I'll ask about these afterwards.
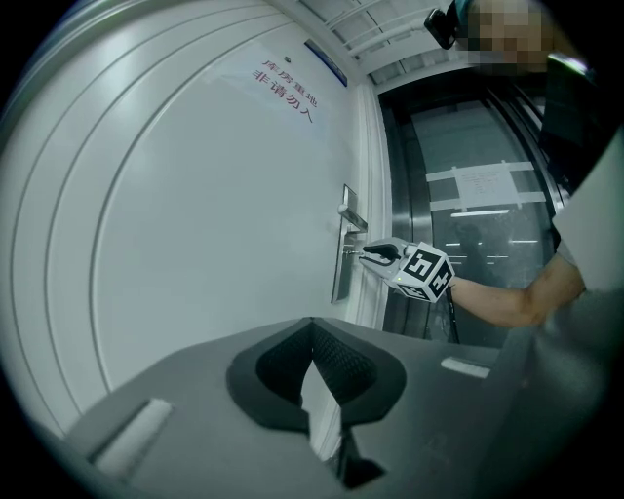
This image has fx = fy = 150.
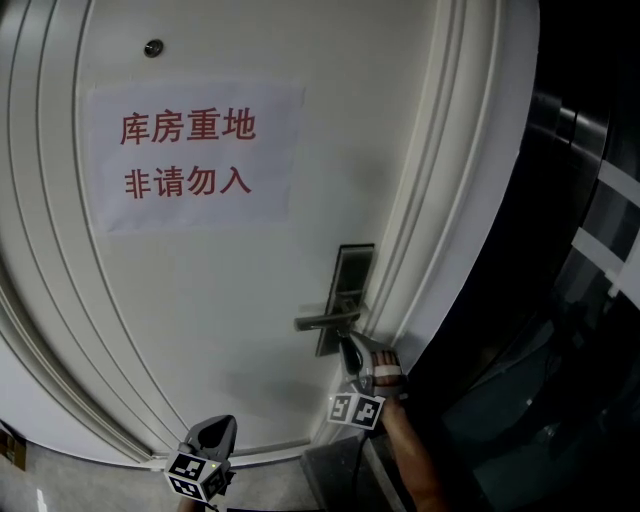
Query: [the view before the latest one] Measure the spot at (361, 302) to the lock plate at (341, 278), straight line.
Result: 11.0 cm.
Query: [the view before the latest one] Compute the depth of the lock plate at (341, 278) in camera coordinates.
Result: 37.2 cm.
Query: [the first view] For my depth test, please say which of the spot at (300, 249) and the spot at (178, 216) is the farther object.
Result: The spot at (300, 249).
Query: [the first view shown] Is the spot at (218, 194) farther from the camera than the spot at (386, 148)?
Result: No.
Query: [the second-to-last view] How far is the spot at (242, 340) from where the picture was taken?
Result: 7.0 cm.
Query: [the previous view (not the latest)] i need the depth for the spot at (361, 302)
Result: 40.2 cm.
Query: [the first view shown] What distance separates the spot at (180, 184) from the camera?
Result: 14.2 cm.
